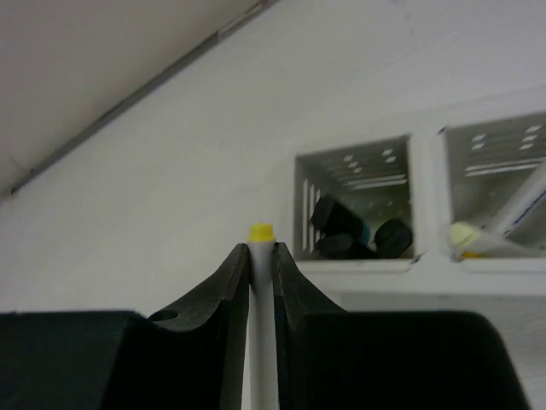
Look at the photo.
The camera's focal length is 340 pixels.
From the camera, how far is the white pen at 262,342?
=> 15.0 centimeters
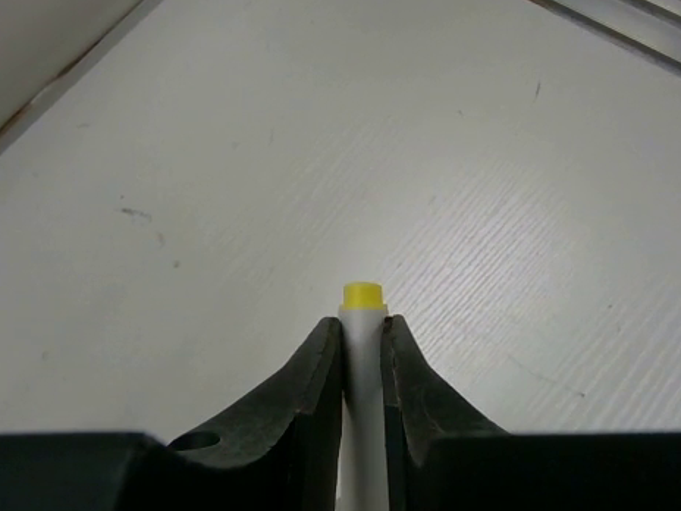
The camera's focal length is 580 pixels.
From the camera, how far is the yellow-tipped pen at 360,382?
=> 14.6 centimeters
